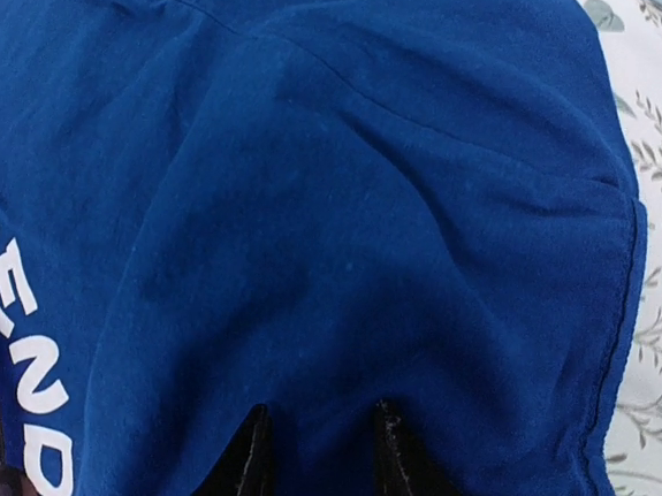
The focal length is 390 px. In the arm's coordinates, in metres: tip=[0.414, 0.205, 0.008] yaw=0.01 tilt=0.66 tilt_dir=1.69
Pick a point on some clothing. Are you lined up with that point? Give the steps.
Clothing: pixel (313, 182)
Spot straight below the gripper: (322, 418)
Error right in the picture ≈ 0.000 m
Error up in the picture ≈ 0.063 m
Picture right, in the arm's axes = (cos(yaw), sin(yaw)) = (cos(0.01), sin(0.01)) = (1.000, 0.010)
Picture up, in the arm's axes = (-sin(yaw), cos(yaw)) = (-0.010, 1.000)
Move = error right × picture right + error up × picture up = 0.000 × (1.000, 0.010) + 0.063 × (-0.010, 1.000) = (-0.001, 0.063) m
Goal = tip + move = (0.414, 0.205) + (-0.001, 0.063) = (0.413, 0.268) m
Distance to move = √((-0.001)² + 0.063²) = 0.063 m
Lined up (within 0.02 m)? 0.063 ≥ 0.02, so no
